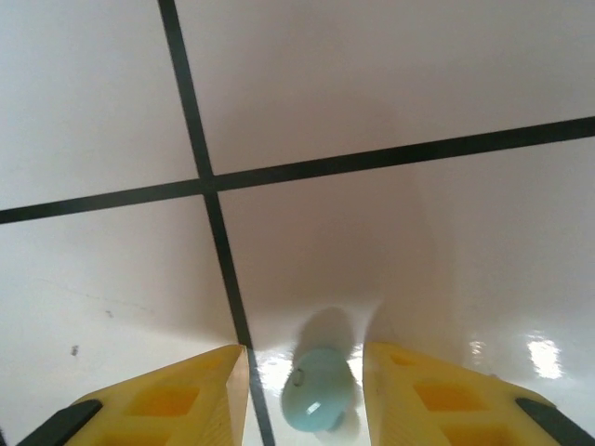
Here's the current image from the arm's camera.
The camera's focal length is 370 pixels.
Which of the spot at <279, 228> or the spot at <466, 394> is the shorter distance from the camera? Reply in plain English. It looks like the spot at <466, 394> is nearer.
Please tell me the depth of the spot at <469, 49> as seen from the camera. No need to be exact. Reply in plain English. That's 3 inches.
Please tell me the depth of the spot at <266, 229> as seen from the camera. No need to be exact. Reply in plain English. 4 inches, roughly.
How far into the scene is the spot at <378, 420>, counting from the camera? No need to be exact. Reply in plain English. The spot at <378, 420> sits about 3 inches away.
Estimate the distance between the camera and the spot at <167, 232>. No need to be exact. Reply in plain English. Its depth is about 4 inches.
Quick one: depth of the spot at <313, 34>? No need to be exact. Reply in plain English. Roughly 3 inches from the viewpoint.
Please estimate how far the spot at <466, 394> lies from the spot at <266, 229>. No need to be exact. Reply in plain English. Roughly 2 inches.
